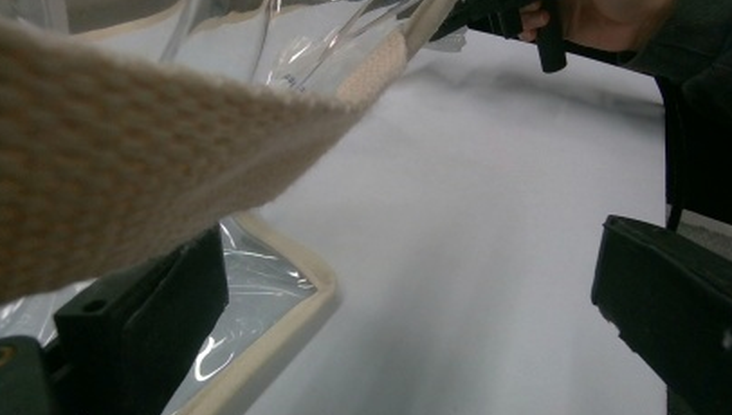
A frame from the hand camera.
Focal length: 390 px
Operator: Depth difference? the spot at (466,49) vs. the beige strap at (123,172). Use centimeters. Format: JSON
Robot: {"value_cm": 44.6}
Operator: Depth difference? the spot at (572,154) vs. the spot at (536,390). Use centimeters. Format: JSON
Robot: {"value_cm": 15.9}
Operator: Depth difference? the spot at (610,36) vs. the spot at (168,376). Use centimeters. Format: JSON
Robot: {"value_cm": 27.6}
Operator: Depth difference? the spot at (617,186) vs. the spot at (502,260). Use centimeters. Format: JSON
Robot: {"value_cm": 7.3}
